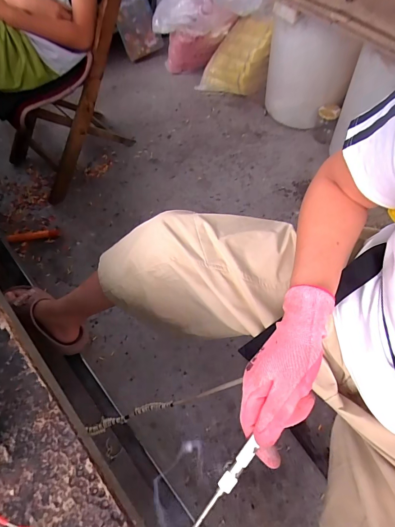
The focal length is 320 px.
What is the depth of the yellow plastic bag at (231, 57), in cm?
134.5
